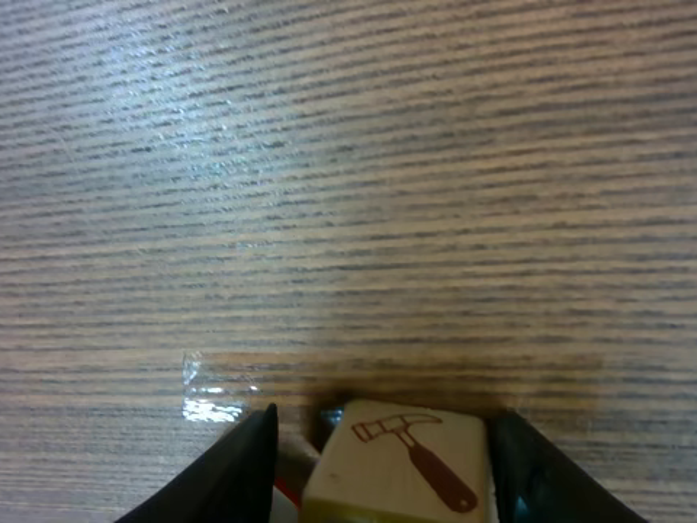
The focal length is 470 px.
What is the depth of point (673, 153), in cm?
7.9
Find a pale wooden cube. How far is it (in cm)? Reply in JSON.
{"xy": [401, 471], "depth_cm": 8.1}
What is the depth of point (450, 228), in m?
0.089
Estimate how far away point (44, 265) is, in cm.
11.0
